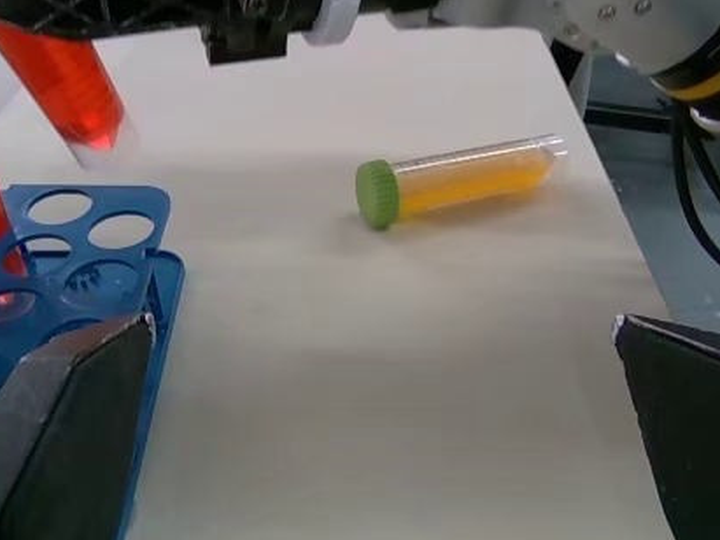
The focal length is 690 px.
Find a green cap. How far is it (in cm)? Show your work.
Pixel: (377, 195)
Edges: (377, 160), (377, 228)
Apparent span = 228 - 160 = 68 px
Real span ≈ 3.6 cm
Depth = focal length · real span / apparent span = 690 · 3.6 / 68 = 36.5 cm
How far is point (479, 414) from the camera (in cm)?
27.5
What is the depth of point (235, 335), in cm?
31.4
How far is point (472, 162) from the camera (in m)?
0.372
